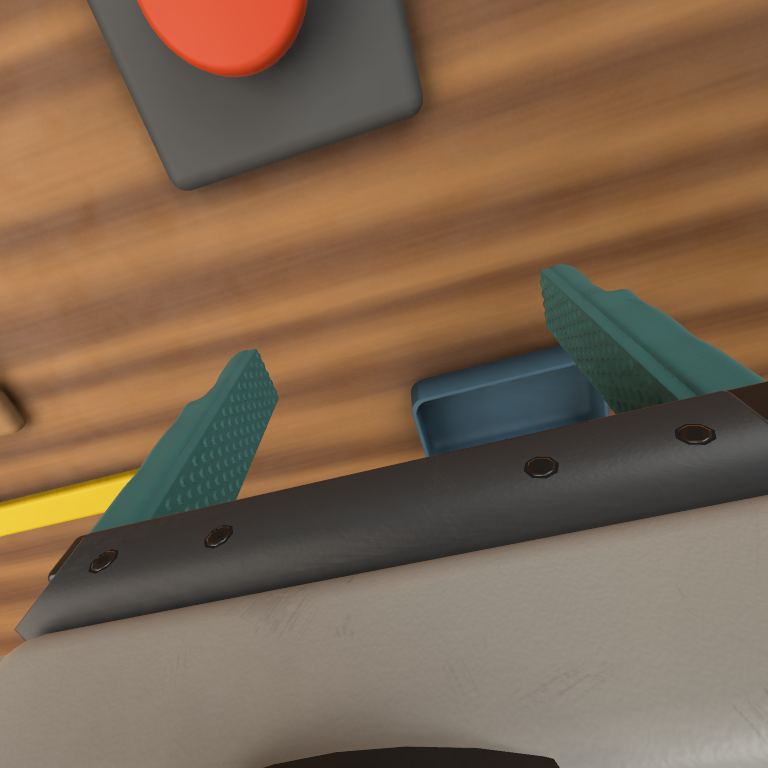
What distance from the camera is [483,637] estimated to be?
0.047 meters

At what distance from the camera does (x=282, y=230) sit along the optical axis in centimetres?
27.7

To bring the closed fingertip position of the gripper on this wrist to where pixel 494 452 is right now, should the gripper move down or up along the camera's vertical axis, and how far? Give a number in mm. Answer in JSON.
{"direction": "down", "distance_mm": 28}

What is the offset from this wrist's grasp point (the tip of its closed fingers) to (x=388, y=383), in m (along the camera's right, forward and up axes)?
(-0.003, 0.139, -0.017)

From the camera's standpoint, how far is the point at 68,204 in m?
0.271

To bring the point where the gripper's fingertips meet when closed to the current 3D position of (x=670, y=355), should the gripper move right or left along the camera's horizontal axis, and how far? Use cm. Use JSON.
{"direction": "right", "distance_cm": 5.4}

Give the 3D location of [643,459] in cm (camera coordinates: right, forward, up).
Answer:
(3.5, 6.3, -1.0)

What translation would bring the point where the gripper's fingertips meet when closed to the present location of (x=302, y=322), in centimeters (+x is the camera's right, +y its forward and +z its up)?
(-5.9, 11.9, 2.2)

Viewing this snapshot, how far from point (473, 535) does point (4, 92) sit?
32.7 centimetres

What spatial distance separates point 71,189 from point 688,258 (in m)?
0.360

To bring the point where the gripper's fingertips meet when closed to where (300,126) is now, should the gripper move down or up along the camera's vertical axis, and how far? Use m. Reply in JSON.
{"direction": "up", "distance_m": 0.110}

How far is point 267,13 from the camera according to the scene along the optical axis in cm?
18.9

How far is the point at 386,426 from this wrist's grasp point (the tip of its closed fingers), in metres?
0.163

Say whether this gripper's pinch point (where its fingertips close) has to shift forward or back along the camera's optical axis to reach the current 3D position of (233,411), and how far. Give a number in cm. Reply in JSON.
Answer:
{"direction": "back", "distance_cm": 3.1}

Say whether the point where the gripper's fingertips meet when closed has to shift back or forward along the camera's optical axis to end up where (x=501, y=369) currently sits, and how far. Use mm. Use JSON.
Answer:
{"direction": "forward", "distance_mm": 113}

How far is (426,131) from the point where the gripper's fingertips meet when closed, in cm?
13.5

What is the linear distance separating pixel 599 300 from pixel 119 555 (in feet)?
0.422

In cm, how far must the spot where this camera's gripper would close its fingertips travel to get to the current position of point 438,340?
12.7

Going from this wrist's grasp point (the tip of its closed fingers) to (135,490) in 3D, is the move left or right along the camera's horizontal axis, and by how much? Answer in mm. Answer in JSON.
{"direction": "left", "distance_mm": 67}

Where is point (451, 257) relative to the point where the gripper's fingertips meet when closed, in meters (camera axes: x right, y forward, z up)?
(0.034, 0.098, 0.058)
